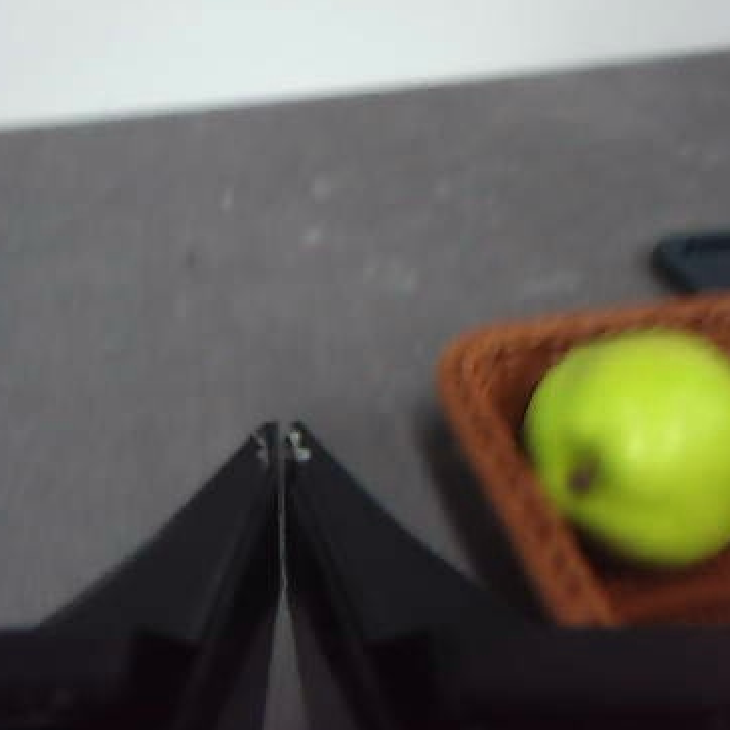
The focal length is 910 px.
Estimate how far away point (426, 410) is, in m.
0.404
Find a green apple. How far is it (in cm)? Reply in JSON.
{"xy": [650, 446], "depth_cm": 26.6}
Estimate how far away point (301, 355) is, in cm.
44.9
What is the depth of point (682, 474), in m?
0.265
